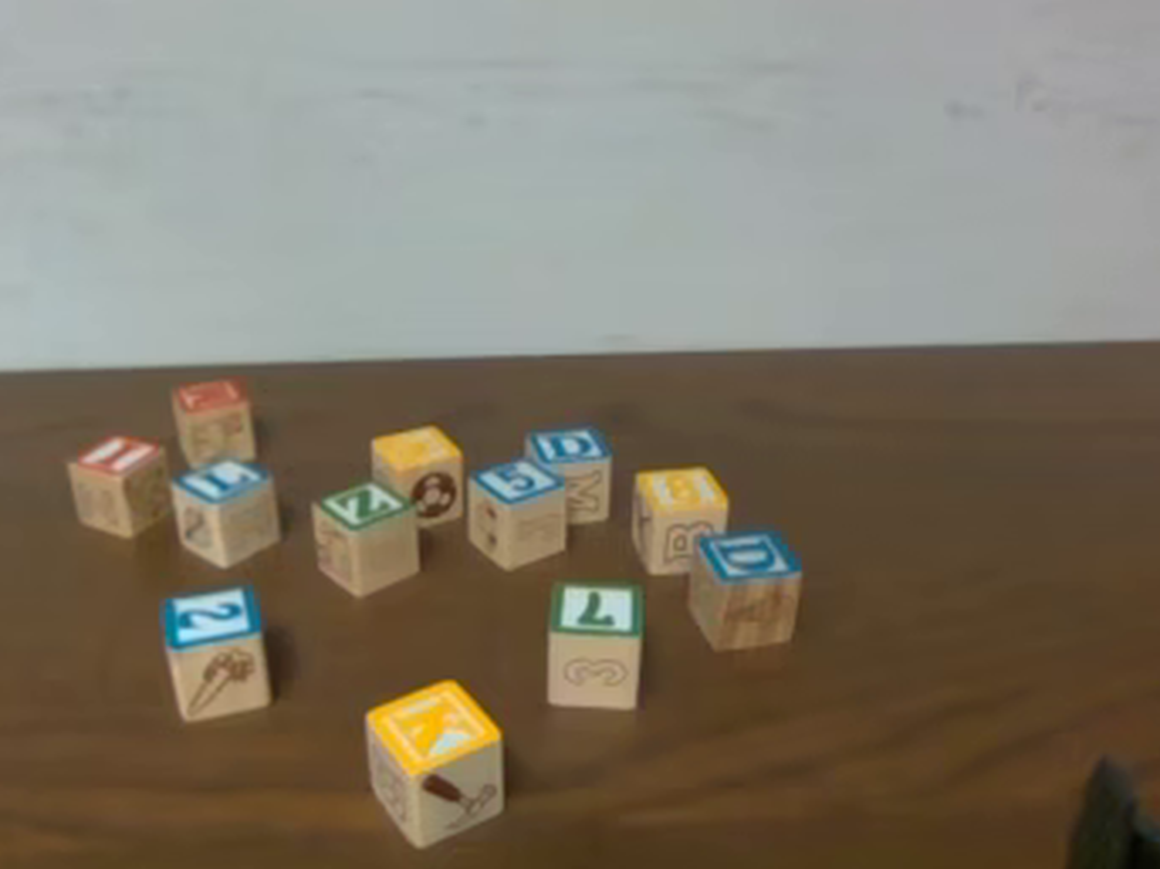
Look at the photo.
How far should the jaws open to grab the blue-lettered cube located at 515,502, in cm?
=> 3.9 centimetres
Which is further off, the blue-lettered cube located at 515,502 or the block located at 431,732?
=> The blue-lettered cube
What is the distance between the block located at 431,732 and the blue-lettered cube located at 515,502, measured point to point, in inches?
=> 5.3 inches
